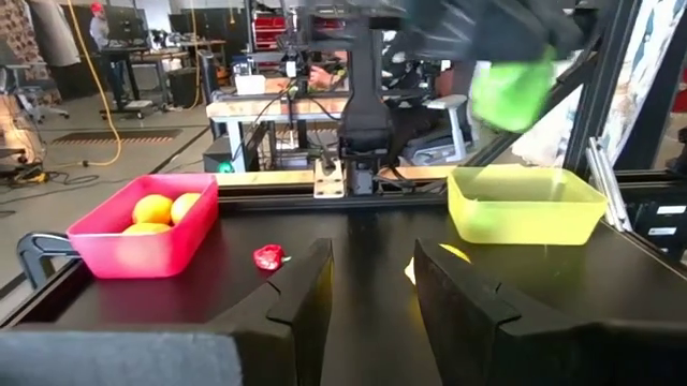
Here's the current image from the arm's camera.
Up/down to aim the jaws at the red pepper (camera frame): Down.
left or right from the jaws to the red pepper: Left.
